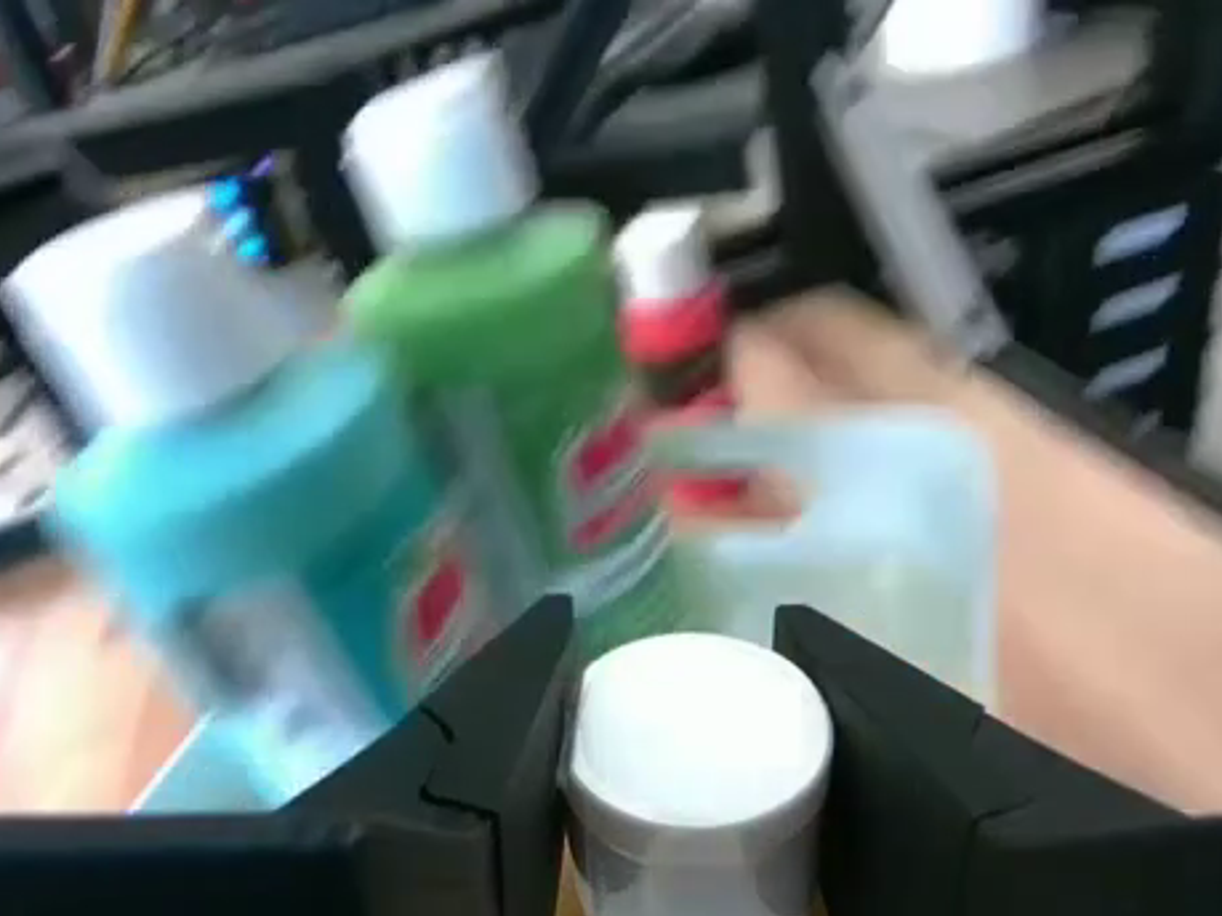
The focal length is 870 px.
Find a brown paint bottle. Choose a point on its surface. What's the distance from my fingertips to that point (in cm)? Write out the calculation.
Where the fingertips would meet: pixel (675, 638), depth ≈ 11.0 cm
Brown paint bottle: pixel (698, 760), depth ≈ 8.0 cm
Ahead = object depth - fingertip depth = 8.0 - 11.0 = -3.0 cm
Right of the fingertips ≈ -0.1 cm
Down from the fingertips ≈ 0.6 cm
Total distance = sqrt(ahead^2 + right^2 + down^2) = sqrt((-3.0)^2 + (-0.1)^2 + 0.6^2) = 3.1 cm
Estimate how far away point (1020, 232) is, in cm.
44.3
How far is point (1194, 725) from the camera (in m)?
0.203
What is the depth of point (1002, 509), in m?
0.282
